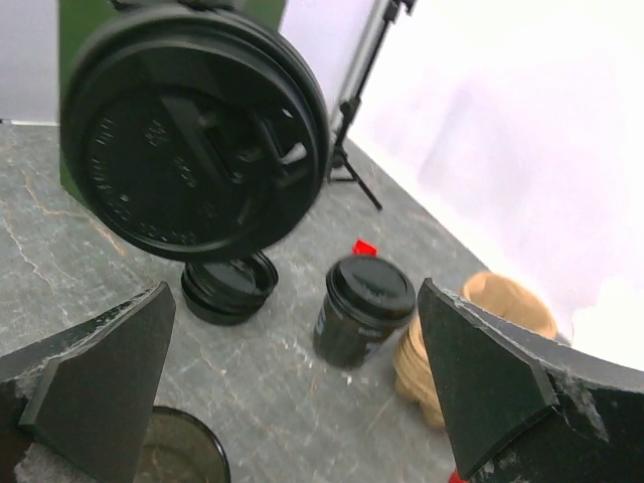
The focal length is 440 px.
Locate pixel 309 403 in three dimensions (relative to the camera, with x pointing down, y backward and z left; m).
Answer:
(0.151, -0.407, 0.012)

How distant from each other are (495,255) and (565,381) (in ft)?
2.346

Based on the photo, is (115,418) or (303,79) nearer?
(115,418)

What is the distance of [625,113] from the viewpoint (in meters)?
0.588

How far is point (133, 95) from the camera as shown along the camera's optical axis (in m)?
0.124

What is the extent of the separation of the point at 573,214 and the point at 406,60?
0.424 metres

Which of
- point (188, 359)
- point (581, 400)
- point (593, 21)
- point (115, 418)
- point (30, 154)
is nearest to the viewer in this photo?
point (581, 400)

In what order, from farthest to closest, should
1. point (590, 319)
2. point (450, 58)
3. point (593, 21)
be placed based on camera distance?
point (450, 58)
point (593, 21)
point (590, 319)

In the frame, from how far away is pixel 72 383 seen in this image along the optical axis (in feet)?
0.265

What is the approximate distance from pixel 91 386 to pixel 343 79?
0.941 metres

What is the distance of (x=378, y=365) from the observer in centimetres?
47.4

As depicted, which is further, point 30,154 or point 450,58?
point 450,58

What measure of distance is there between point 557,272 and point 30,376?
0.721m

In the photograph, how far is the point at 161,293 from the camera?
134mm

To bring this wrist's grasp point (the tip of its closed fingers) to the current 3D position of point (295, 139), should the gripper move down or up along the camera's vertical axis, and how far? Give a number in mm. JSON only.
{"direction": "up", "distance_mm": 49}

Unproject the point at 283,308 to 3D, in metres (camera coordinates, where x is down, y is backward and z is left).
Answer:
(0.076, -0.490, 0.044)

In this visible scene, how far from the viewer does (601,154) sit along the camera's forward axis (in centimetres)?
61.2

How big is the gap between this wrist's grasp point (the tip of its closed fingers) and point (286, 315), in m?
0.343

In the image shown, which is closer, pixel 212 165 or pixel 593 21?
pixel 212 165

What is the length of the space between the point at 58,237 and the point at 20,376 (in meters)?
0.452

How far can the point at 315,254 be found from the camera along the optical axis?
58.9 cm

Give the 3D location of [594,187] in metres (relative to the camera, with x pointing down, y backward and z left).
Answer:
(-0.075, -0.623, -0.379)

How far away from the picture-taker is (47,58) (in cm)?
62.5

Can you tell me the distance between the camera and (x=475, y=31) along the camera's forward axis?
738 mm

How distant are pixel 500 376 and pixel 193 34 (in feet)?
0.377

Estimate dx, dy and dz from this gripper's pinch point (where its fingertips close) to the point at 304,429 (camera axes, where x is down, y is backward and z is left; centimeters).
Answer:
(14.9, -23.5, 0.7)

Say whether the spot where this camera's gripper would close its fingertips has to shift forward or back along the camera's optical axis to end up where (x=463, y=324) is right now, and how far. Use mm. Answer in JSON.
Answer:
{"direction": "back", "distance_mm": 38}
